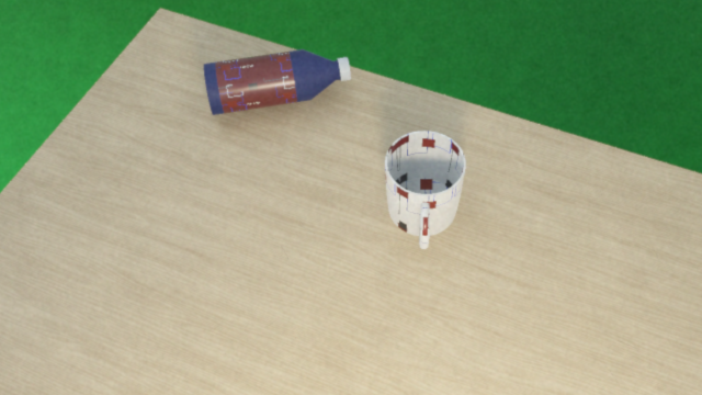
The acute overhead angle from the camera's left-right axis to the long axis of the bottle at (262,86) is 10 degrees.
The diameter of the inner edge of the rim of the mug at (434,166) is 9 centimetres.
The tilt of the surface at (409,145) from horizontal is 89 degrees.
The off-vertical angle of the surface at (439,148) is 1 degree.
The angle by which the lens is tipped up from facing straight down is 34 degrees.
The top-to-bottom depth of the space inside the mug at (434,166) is 9 centimetres.
